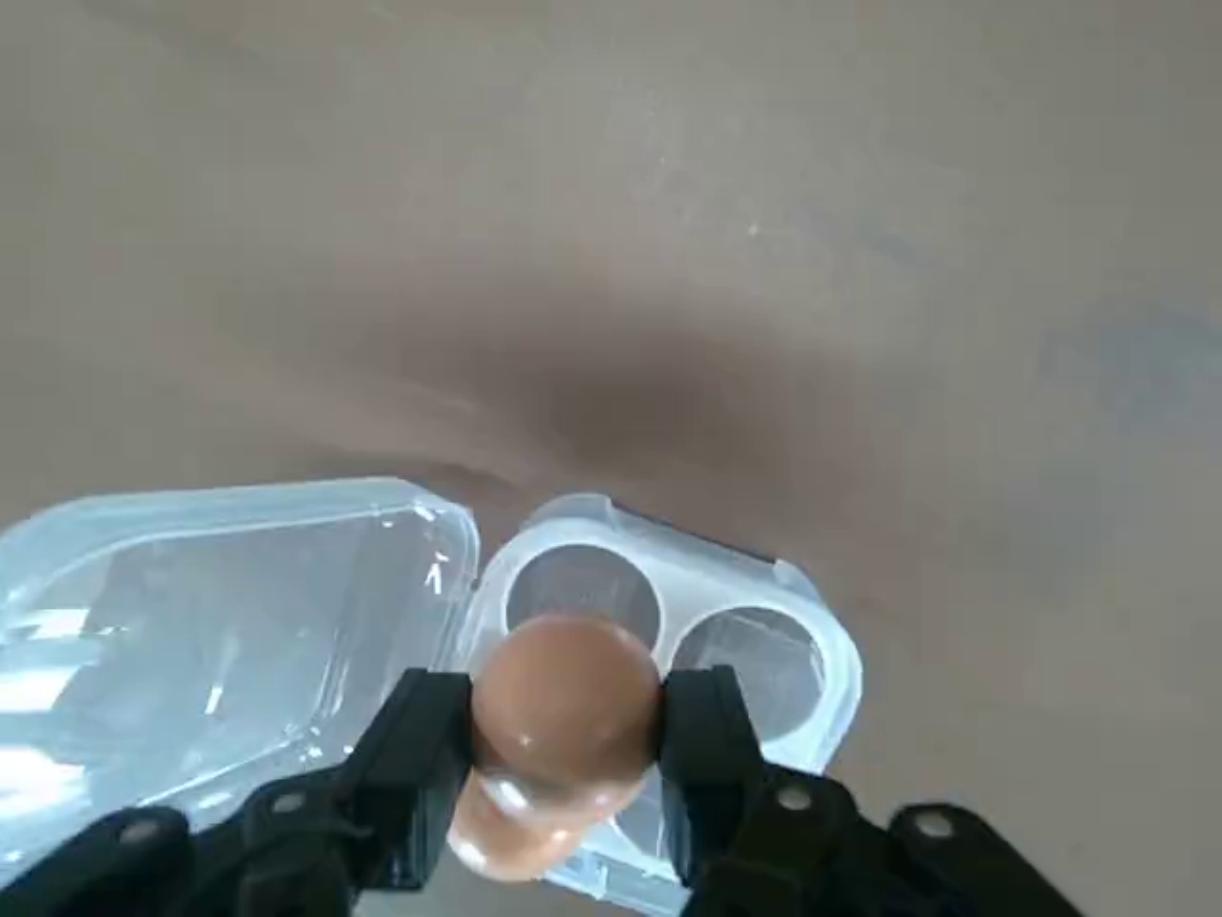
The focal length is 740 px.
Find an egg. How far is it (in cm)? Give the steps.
Position in the image: (566, 702)
Opposite edges: (566, 616), (566, 826)
Size in pixels = 826 - 616 = 210 px
Real size ~ 3.7 cm
Depth = focal length * real size / size in pixels = 740 * 3.7 / 210 = 13.0 cm
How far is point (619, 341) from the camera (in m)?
0.207
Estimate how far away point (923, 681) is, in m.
0.227
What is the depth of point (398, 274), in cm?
20.6
